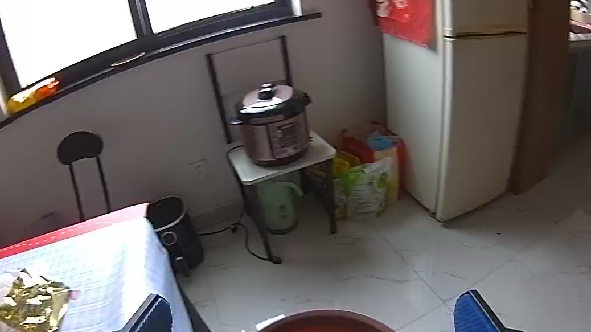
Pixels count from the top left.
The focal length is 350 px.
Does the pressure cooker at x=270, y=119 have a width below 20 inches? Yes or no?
Yes.
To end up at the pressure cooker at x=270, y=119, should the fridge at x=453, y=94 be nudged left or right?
Left.
